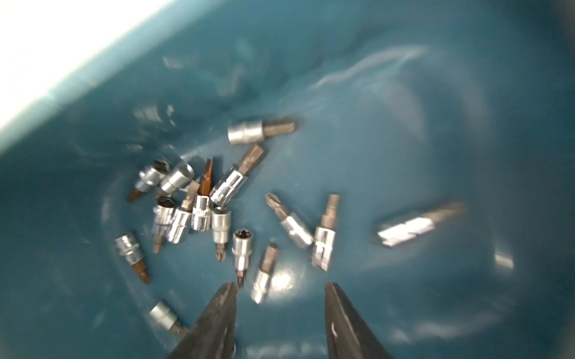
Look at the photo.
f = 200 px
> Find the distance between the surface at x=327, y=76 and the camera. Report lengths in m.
0.097 m, roughly.
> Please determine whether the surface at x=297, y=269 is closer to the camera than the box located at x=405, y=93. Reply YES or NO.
NO
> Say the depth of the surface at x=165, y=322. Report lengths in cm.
The surface at x=165, y=322 sits about 14.3 cm away.
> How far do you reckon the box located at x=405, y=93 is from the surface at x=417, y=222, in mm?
It comes to 59 mm.
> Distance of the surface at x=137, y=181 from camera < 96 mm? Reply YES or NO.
NO
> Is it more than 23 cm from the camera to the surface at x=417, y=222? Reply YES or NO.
NO
